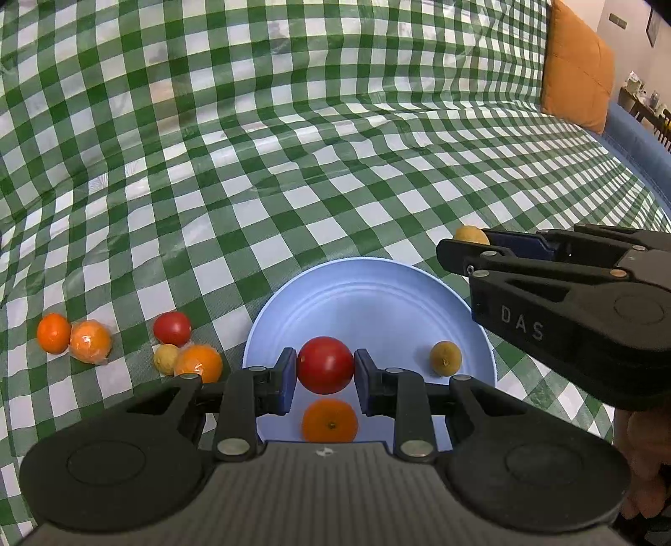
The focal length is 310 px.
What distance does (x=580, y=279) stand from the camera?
86mm

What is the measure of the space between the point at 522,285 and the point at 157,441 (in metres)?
0.116

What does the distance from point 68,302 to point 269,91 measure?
40.6cm

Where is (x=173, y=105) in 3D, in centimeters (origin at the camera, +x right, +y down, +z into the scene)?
(-22.0, -25.1, 35.8)

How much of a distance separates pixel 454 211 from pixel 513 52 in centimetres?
64.3

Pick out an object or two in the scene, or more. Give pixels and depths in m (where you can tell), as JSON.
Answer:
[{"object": "red fruit", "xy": [325, 364], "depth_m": 0.144}, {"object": "checked cloth", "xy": [294, 189], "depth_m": 0.354}, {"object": "blue plate", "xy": [482, 336]}]

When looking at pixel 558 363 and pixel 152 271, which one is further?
pixel 152 271

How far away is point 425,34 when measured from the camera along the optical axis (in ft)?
1.462

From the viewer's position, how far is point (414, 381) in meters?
0.093

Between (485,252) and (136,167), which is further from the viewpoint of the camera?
(136,167)

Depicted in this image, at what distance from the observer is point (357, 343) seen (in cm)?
25.6

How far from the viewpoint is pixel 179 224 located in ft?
1.017

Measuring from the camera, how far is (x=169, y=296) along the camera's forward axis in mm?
267

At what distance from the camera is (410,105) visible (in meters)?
0.526

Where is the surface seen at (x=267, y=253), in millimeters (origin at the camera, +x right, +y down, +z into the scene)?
(-58, -26, 300)

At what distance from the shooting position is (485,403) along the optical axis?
7.9 cm

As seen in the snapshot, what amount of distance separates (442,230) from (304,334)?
0.210 meters

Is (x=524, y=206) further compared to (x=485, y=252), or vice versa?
(x=524, y=206)
